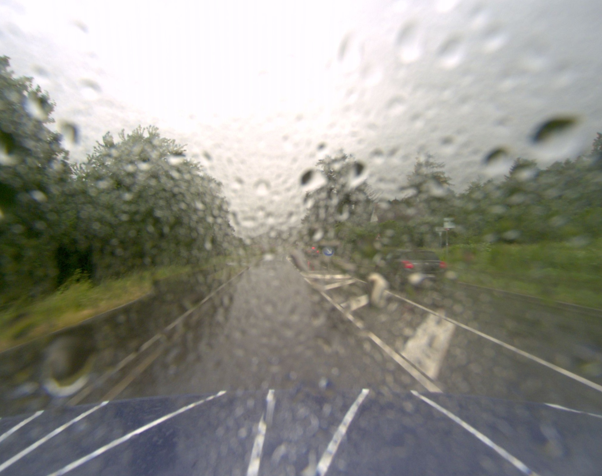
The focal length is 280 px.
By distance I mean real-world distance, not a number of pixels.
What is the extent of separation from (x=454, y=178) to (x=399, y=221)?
21.4 m

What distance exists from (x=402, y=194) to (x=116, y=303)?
66.1 metres

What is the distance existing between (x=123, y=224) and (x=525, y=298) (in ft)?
70.6

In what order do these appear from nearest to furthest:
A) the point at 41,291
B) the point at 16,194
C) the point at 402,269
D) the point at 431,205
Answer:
the point at 402,269 < the point at 16,194 < the point at 41,291 < the point at 431,205

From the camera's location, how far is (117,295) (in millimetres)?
8607

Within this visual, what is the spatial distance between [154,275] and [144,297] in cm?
701

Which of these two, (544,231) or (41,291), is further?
(544,231)

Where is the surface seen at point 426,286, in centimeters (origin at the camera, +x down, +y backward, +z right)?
(160, -958, 405)

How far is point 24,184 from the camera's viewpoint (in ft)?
36.2

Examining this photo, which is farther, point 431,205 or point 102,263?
point 431,205

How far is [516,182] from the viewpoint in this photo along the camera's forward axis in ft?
223

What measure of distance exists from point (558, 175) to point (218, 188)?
279 ft

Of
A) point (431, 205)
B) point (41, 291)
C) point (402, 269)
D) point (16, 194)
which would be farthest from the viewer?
point (431, 205)

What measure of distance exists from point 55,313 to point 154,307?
215cm

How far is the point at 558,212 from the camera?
121ft

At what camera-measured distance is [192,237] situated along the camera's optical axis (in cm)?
2790

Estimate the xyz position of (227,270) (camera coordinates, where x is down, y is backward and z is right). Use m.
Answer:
(2.29, -19.01, -5.29)

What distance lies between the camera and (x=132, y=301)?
25.5 feet

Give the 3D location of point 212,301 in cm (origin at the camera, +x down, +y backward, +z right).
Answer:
(200, -833, -281)

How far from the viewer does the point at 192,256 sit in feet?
163

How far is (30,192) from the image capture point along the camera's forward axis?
1114 centimetres

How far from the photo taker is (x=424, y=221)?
4369 cm
